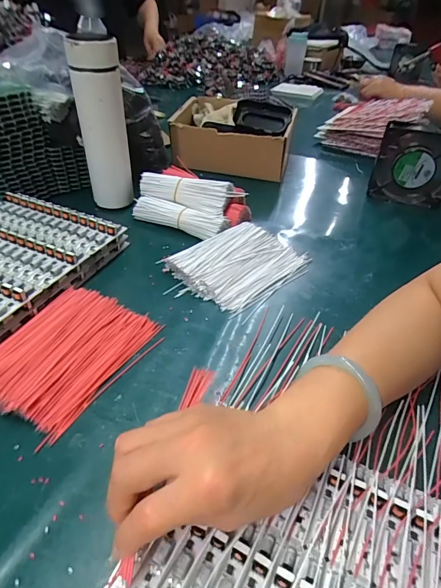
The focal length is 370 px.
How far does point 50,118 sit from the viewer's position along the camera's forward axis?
1.670 feet

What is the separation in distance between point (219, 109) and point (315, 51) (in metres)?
1.028

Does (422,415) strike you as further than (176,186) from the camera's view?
No

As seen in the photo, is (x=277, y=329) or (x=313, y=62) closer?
(x=277, y=329)

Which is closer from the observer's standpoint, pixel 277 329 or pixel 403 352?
pixel 403 352

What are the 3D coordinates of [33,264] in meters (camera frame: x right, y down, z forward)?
(-0.208, -0.033, 0.409)

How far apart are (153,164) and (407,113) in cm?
54.5

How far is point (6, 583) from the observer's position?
22.7cm

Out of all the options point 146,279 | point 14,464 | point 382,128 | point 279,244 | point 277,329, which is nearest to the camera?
point 14,464

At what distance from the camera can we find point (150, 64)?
1141mm

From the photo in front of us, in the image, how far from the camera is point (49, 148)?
540 mm

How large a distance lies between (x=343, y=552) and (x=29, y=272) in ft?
1.261

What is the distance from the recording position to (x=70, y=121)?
52.2 centimetres

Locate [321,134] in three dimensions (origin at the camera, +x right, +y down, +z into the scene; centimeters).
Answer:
(23.2, -36.7, 84.7)

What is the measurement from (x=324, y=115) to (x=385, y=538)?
4.073 feet

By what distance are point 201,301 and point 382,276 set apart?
237mm

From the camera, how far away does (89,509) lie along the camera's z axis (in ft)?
0.860

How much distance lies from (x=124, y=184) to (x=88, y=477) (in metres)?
0.438

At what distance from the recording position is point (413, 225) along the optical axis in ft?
2.140

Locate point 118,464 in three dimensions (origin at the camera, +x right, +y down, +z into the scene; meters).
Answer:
(-0.059, 0.099, 0.214)

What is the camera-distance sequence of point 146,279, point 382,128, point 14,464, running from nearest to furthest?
1. point 14,464
2. point 146,279
3. point 382,128

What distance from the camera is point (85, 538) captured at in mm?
248

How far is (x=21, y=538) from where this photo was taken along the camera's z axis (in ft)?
0.803
